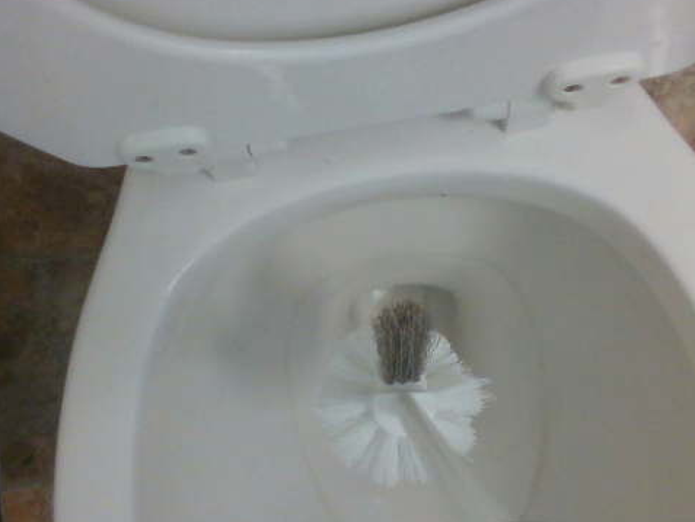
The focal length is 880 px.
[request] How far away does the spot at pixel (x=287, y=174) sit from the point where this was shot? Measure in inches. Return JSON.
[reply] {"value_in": 16.9}
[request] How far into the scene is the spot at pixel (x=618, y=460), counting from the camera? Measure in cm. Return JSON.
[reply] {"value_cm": 50.3}
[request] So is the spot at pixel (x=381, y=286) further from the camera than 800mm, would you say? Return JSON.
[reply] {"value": false}
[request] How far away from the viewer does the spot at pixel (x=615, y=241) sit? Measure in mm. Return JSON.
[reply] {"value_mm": 435}
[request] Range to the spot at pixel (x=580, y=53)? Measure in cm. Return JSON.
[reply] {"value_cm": 35.8}
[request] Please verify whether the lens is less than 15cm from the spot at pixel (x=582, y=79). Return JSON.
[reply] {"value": false}
